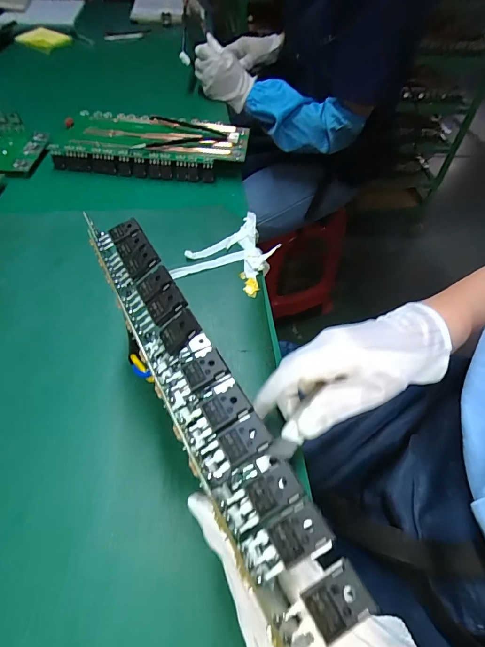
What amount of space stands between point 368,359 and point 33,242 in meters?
0.407

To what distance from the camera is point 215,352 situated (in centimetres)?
18.2

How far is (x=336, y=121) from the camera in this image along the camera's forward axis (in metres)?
0.699

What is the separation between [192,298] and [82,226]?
187 millimetres

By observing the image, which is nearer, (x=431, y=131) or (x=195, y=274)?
(x=195, y=274)

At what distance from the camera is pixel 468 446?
0.956ft

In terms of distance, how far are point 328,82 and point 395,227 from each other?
2.950 ft

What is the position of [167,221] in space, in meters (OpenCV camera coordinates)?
(-0.098, -0.134, 0.474)

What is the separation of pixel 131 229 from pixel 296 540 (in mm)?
202

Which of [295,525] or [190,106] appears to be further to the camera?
[190,106]

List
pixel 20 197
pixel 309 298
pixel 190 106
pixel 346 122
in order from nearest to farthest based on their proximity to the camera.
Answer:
1. pixel 20 197
2. pixel 346 122
3. pixel 190 106
4. pixel 309 298

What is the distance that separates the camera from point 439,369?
0.973ft

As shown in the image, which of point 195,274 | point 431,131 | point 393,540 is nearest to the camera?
point 393,540

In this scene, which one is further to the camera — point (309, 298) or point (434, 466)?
point (309, 298)

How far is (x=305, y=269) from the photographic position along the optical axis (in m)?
1.476

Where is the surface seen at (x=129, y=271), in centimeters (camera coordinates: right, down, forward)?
(-6.9, -3.2, 22.1)

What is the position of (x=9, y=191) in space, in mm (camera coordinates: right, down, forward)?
(-318, -180, 493)

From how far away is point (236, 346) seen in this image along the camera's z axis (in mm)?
348

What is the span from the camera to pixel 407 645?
0.510 ft

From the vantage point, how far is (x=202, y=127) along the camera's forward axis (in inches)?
22.16

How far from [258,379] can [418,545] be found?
7.75 inches

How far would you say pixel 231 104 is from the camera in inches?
29.06

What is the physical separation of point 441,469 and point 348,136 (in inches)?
25.75
